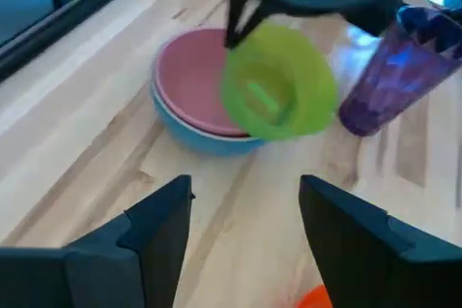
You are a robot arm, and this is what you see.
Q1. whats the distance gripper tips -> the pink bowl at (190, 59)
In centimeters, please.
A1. approximately 30.0 centimeters

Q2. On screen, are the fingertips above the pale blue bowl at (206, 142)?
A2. no

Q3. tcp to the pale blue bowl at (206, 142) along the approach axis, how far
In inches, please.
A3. approximately 8.2 inches

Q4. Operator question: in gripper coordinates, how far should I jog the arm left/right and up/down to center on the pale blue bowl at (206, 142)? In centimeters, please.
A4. 2.3 centimeters to the left / 6.0 centimeters down

